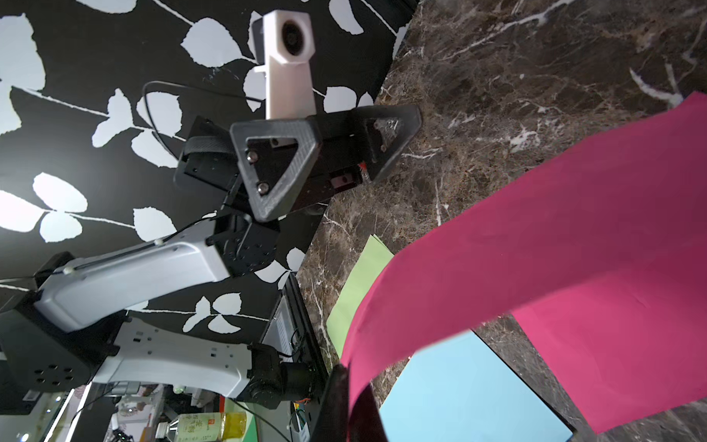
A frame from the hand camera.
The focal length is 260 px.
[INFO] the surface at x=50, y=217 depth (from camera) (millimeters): 496
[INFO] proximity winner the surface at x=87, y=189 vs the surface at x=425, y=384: surface at x=425, y=384
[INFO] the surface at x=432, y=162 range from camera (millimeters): 417
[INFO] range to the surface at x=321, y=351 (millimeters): 522
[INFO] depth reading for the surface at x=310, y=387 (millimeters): 486
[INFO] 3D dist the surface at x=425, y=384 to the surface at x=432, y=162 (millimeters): 293
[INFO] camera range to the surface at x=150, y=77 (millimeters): 484
